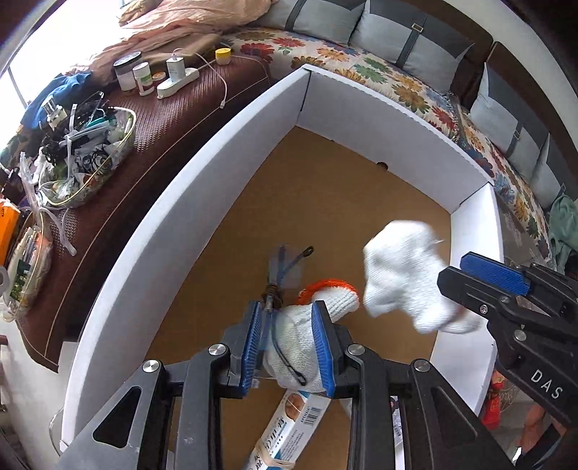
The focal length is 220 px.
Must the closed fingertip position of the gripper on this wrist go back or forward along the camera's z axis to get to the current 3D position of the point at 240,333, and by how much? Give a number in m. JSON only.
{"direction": "back", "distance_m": 0.039}

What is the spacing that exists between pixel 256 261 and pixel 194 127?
38.7cm

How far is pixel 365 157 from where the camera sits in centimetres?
29.3

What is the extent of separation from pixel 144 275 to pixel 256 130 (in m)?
0.159

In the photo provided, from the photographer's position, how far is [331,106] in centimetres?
24.5

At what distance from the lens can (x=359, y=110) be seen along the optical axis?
0.232 metres

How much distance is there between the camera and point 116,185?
1.011ft

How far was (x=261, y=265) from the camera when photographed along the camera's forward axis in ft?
0.724

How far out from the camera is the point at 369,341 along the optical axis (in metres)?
0.208

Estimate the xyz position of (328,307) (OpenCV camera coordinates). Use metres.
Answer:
(0.037, 0.045, 0.171)

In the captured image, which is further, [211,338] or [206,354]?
[211,338]

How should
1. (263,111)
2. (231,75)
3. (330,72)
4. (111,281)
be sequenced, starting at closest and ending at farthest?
(111,281) → (263,111) → (330,72) → (231,75)

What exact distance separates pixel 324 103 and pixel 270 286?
0.797 ft

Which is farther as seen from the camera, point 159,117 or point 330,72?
point 159,117

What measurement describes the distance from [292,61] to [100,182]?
71.7cm

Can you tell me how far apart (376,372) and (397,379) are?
0.035 ft

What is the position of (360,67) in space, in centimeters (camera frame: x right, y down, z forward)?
(29.4, -69.6, 59.0)

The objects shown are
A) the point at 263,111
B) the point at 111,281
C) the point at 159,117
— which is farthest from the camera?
the point at 159,117

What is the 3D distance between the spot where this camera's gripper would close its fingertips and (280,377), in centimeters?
6.5

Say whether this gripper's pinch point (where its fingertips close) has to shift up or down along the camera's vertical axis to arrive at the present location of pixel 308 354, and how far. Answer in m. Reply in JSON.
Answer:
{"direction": "down", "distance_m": 0.040}

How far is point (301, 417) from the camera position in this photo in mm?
139

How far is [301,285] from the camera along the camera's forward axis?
0.219m

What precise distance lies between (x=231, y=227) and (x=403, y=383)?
20.7 cm

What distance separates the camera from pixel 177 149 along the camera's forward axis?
0.401 meters

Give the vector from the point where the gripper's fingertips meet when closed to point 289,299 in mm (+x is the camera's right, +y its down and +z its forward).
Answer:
(7, 12, 80)

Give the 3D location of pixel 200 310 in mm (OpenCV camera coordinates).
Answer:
(-78, 57, 197)
